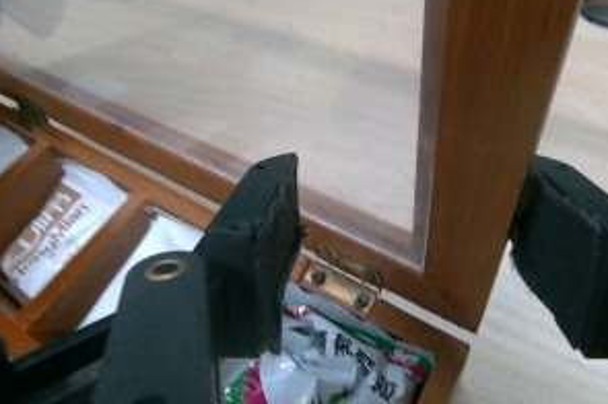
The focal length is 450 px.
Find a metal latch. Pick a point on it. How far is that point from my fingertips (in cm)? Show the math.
Where the fingertips would meet: at (401, 182), depth ≈ 11.2 cm
Metal latch: at (339, 277), depth ≈ 14.2 cm
Ahead = object depth - fingertip depth = 14.2 - 11.2 = 3.0 cm
Right of the fingertips ≈ -1.7 cm
Down from the fingertips ≈ 3.2 cm
Total distance = √(ahead² + right² + down²) = √(3.0² + (-1.7)² + 3.2²) = 4.7 cm
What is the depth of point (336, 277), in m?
0.14
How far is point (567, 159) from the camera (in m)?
0.22
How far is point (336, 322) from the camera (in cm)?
13.9
